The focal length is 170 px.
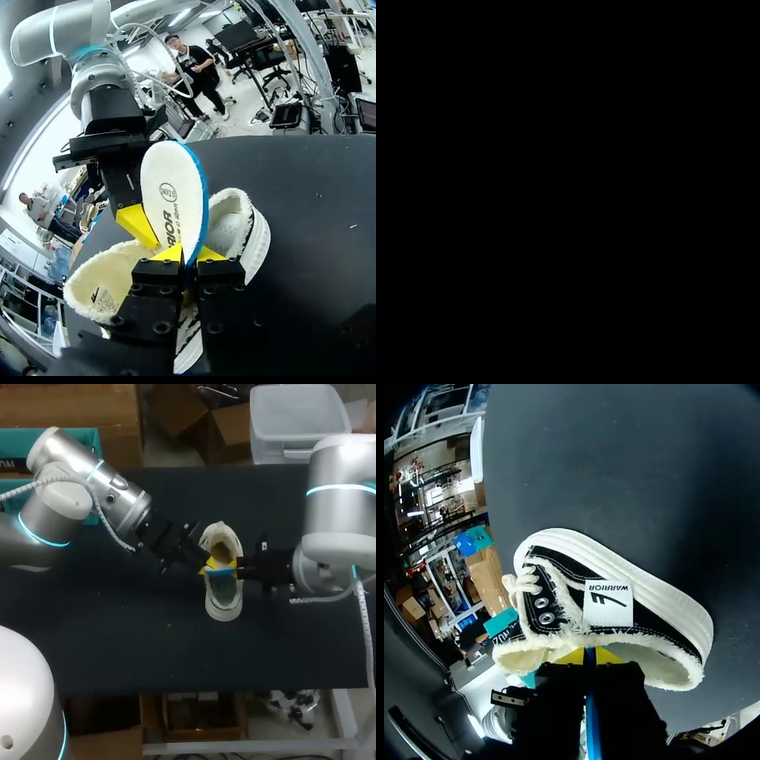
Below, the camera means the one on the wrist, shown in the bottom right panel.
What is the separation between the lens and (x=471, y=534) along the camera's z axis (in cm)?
129.4

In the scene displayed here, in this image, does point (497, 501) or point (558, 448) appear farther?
point (497, 501)

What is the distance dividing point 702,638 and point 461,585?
2.994 metres

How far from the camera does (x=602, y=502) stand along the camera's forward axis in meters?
0.139

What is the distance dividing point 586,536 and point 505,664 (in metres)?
0.147

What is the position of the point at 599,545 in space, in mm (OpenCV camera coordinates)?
(27, -27, 160)

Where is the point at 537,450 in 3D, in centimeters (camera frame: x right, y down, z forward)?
(-4.8, -15.9, 16.8)

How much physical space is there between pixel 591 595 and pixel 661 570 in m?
0.063

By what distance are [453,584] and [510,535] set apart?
8.941 feet

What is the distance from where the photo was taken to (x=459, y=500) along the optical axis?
273.9 cm

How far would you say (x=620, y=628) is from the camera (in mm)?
98

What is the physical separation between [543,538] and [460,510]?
3.867m

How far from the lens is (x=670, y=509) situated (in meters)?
0.096

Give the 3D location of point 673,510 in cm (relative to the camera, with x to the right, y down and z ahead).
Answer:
(7.0, -4.5, 9.5)

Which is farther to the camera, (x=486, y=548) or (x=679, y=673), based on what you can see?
(x=486, y=548)

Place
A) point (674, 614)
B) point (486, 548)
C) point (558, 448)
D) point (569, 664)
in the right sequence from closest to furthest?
1. point (569, 664)
2. point (674, 614)
3. point (558, 448)
4. point (486, 548)

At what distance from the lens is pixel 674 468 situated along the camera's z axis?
0.080 metres

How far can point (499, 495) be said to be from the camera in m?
0.310

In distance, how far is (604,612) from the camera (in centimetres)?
10.7

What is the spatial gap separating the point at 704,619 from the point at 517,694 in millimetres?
202

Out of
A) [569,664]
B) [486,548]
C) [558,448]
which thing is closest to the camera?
[569,664]

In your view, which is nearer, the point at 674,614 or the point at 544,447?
the point at 674,614

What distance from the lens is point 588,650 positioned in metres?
0.100
